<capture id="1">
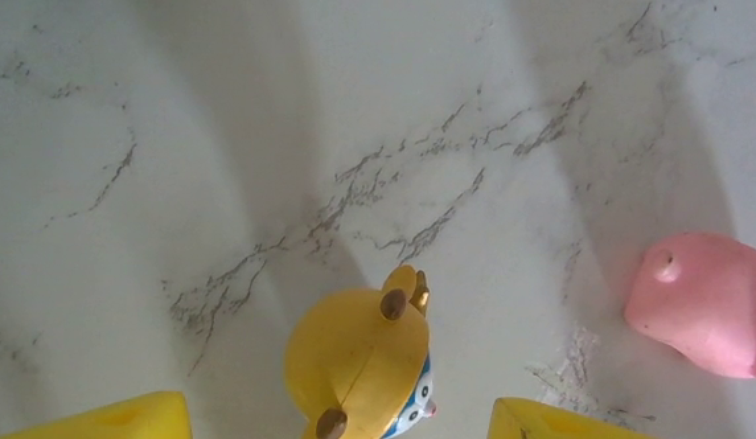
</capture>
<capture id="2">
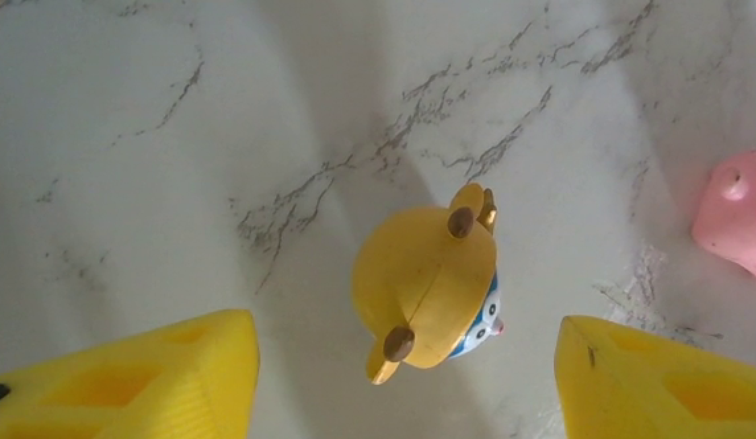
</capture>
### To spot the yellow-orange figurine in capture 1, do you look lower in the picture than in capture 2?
yes

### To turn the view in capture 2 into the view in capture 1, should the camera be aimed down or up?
up

